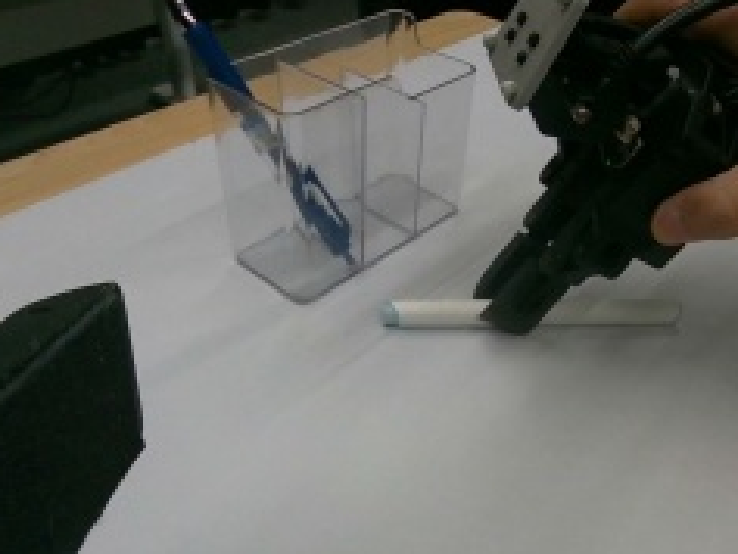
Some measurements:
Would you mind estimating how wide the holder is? 13.3 cm.
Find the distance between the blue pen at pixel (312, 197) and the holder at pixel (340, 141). 2.8 cm.
